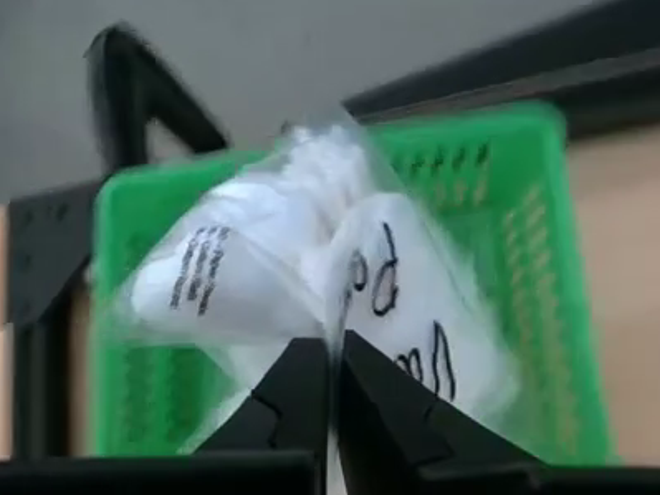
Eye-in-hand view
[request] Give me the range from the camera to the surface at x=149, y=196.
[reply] approx. 19.0 cm
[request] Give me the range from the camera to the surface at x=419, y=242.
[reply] approx. 15.2 cm
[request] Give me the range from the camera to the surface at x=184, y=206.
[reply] approx. 19.5 cm
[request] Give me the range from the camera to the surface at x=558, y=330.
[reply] approx. 15.9 cm
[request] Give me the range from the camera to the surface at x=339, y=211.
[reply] approx. 14.6 cm
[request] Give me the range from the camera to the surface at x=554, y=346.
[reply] approx. 16.3 cm
